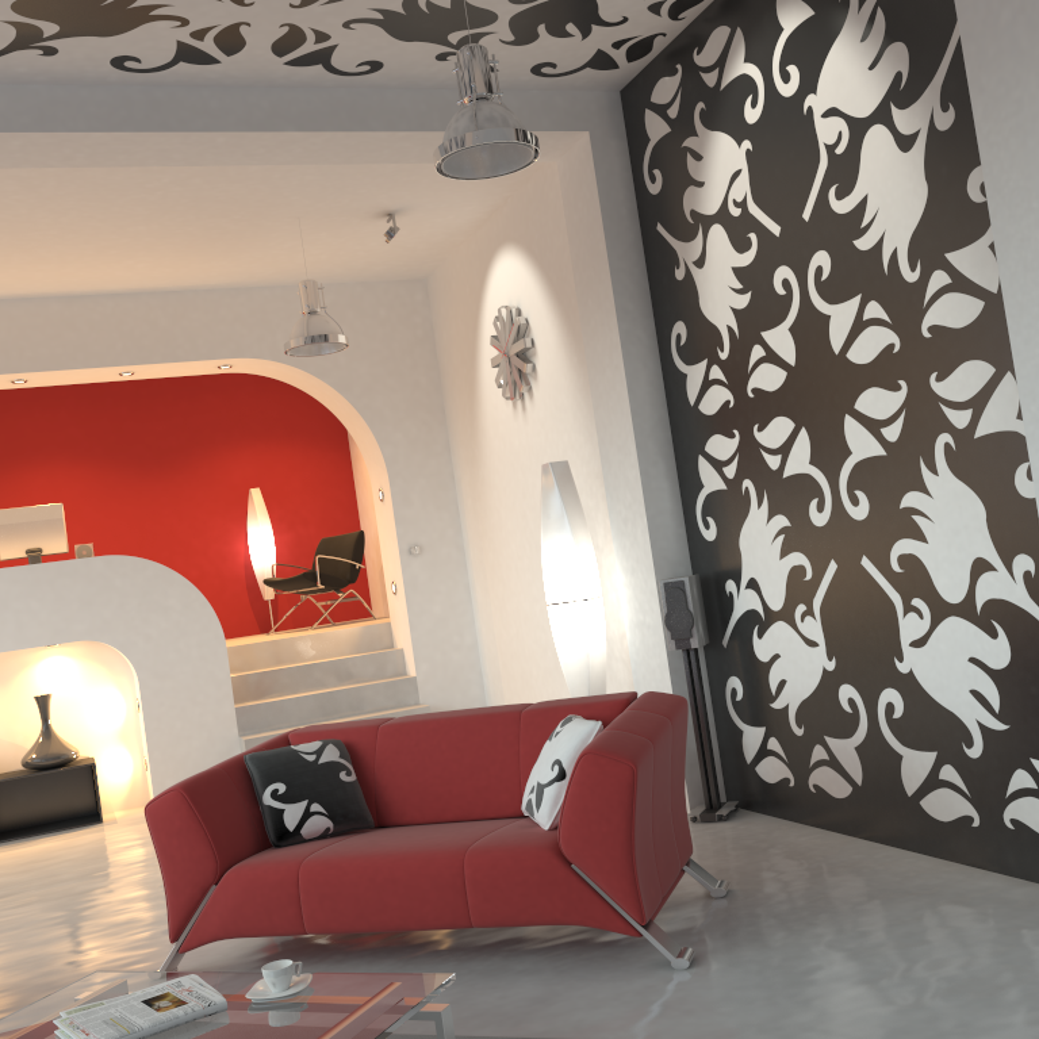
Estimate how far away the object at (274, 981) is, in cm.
299.4
